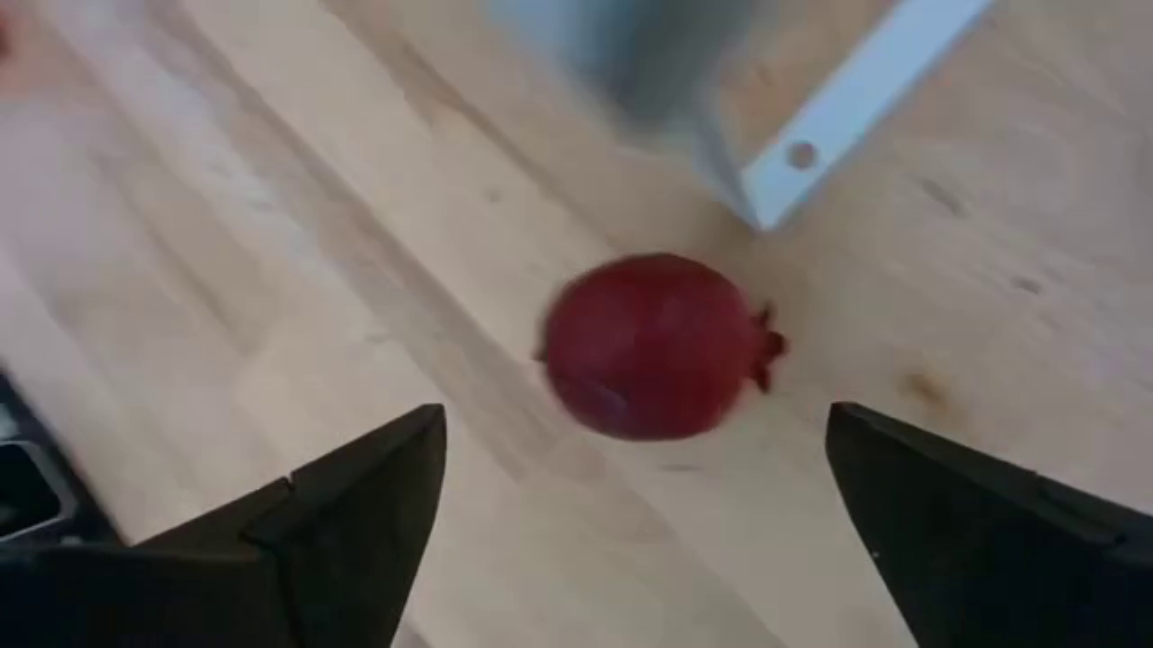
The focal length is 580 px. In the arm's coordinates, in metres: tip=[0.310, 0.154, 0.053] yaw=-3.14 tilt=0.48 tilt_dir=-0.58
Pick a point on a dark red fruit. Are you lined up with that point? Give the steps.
Dark red fruit: pixel (658, 342)
Where the gripper would land: (654, 417)
Offset right in the image: about 0.000 m
Offset up in the image: about 0.016 m
Image right, in the arm's axes = (cos(yaw), sin(yaw)) = (cos(-3.14), sin(-3.14)) = (-1.000, -0.002)
Image up, in the arm's axes = (-sin(yaw), cos(yaw)) = (0.002, -1.000)
Move = offset right * image right + offset up * image up = 0.000 * (-1.000, -0.002) + 0.016 * (0.002, -1.000) = (0.000, -0.016) m
Goal = tip + move = (0.310, 0.154) + (0.000, -0.016) = (0.310, 0.138) m
Distance to move = sqrt(0.000^2 + (-0.016)^2) = 0.016 m
Lined up (within 0.02 m)? 0.016 < 0.02, so yes
